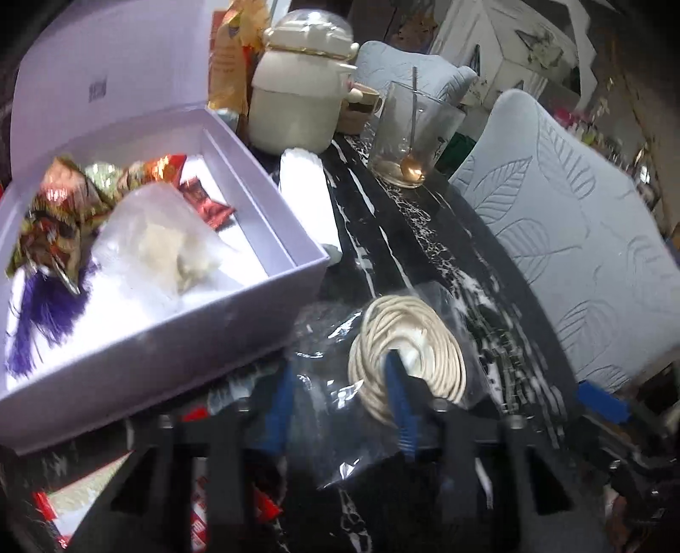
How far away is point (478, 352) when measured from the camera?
0.163 metres

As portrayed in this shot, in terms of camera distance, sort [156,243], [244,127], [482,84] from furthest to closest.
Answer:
[482,84] > [244,127] > [156,243]

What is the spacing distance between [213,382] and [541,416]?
231mm

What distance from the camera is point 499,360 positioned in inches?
6.46

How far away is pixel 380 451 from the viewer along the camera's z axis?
0.110 meters

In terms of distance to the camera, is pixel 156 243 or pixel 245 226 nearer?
pixel 156 243

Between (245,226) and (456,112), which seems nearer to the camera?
(245,226)

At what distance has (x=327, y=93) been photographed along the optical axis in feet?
0.624

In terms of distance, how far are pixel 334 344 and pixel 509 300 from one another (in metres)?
0.181

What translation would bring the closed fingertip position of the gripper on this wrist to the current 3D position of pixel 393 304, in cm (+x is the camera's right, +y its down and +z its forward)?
(3.2, -2.5, 1.7)

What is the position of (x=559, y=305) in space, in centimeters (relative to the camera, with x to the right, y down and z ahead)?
(28.3, 2.3, 24.5)

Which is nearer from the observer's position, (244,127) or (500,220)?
(244,127)

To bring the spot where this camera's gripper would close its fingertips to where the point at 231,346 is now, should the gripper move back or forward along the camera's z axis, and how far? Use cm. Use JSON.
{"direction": "back", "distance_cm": 3.1}

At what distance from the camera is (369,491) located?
96 mm

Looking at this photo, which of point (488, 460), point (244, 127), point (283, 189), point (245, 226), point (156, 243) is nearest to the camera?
point (488, 460)

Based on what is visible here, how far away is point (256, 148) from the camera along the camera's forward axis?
239 mm

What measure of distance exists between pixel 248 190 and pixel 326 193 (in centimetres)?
7.2

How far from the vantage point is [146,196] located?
11.7 cm

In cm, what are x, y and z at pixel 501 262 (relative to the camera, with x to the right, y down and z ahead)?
(18.1, -2.9, 24.9)

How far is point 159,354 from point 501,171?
421 mm

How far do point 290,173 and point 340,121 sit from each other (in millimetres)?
197

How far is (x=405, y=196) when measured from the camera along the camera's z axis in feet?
0.870

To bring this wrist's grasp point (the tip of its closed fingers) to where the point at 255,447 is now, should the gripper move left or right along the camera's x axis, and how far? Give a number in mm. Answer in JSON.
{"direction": "left", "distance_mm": 24}

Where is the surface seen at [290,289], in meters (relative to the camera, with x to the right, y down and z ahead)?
(-0.018, 0.001, 0.095)

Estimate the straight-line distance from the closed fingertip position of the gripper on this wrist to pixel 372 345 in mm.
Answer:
19

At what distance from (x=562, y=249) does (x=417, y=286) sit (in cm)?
24.8

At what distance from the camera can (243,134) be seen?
233mm
